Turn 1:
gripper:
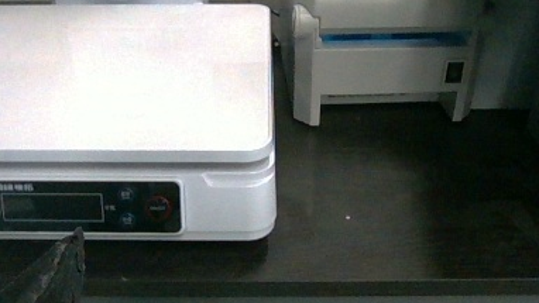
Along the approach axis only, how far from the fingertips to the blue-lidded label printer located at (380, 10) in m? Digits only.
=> 0.407
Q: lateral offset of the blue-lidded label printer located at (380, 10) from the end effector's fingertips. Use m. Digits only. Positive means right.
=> 0.092
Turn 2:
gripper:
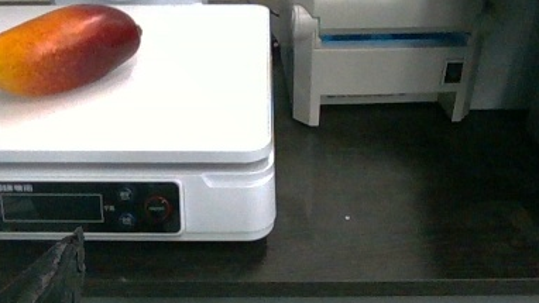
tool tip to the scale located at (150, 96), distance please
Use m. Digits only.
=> 0.339
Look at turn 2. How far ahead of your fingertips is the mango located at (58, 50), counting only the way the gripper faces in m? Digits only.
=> 0.297
